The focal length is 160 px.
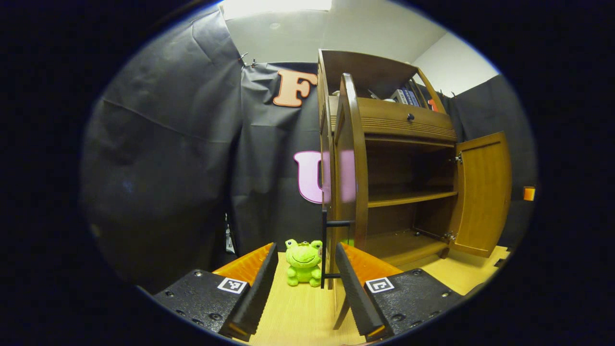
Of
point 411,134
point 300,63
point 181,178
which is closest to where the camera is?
point 181,178

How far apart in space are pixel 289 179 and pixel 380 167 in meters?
0.457

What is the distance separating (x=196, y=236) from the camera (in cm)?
31.0

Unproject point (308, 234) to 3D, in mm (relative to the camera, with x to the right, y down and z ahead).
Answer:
(10, 339, 729)

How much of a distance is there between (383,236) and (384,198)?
1.457 feet

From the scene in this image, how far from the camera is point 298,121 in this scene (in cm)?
75.2

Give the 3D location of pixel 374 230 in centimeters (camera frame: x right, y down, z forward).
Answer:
(36.9, 34.2, 73.6)

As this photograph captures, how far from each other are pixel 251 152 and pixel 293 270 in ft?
1.811

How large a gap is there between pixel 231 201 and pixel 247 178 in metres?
0.121

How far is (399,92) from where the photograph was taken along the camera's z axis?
0.601 meters

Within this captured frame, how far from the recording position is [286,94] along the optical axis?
0.745 m

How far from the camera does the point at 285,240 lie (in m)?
0.705

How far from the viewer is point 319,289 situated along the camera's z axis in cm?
42.6

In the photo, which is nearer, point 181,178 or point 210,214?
point 181,178

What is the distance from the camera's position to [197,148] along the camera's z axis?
13.54 inches

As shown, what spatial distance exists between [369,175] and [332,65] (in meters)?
0.678

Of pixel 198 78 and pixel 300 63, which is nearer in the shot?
pixel 198 78

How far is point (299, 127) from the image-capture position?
0.750 metres

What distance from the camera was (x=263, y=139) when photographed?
0.651 m

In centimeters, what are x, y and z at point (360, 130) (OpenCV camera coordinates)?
(5.2, -5.0, 13.9)

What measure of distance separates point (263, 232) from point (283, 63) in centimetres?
113.1

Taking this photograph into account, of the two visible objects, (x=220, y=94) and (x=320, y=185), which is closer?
(x=220, y=94)

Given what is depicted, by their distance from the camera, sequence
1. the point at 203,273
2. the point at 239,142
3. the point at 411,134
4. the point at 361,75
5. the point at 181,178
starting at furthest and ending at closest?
the point at 361,75
the point at 239,142
the point at 411,134
the point at 181,178
the point at 203,273
